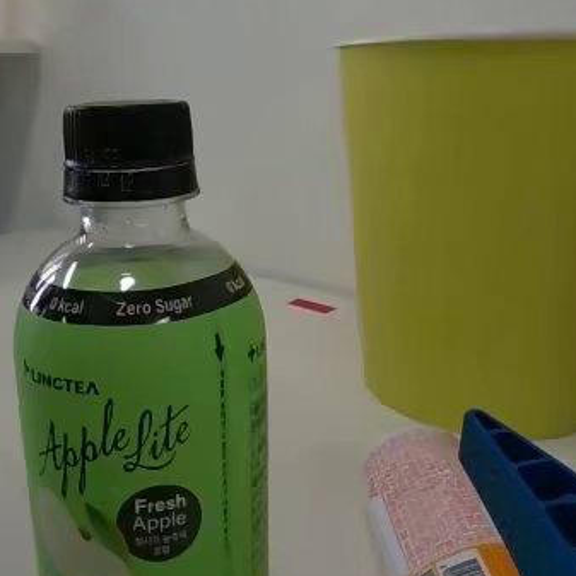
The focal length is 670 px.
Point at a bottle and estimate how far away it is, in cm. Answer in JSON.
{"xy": [141, 368], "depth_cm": 14.2}
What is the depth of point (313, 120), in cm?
64.9
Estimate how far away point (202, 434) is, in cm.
14.9
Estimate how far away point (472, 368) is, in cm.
38.6
